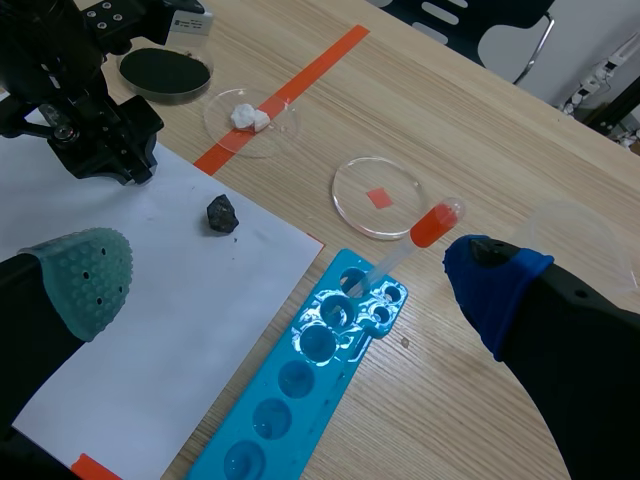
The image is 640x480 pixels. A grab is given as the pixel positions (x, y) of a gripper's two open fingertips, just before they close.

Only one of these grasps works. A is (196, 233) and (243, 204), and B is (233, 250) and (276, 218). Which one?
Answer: A

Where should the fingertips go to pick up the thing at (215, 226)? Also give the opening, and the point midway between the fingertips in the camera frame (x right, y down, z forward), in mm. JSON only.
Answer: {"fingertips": [[193, 217], [252, 220]], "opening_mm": 46, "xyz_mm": [-82, -15, 313]}

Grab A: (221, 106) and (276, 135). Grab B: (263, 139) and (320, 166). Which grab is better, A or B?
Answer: A

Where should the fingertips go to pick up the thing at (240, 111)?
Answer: [[221, 97], [274, 145]]

